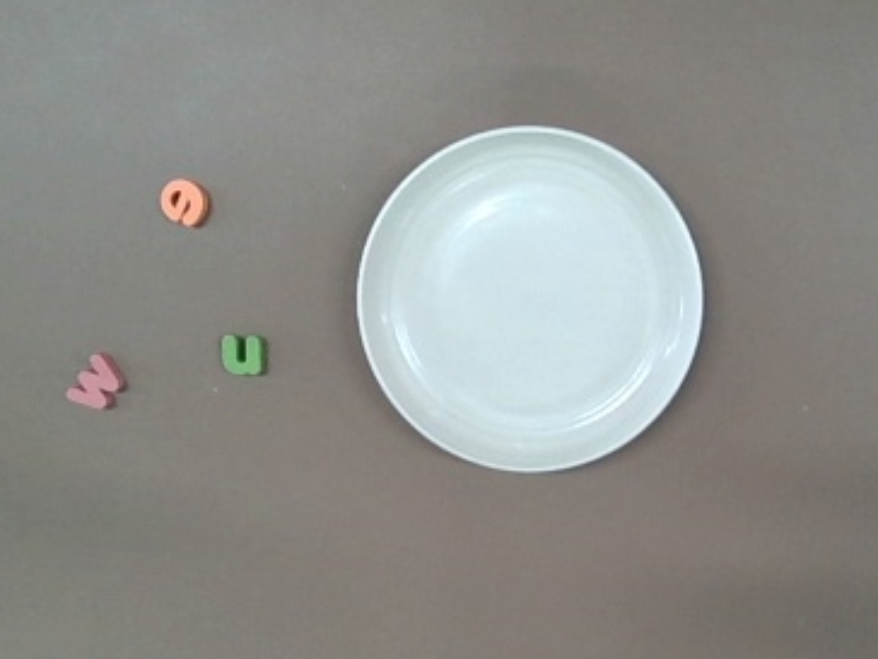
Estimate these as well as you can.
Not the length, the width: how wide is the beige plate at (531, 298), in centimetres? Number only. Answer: 20.0
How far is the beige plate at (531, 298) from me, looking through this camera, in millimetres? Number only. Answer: 556
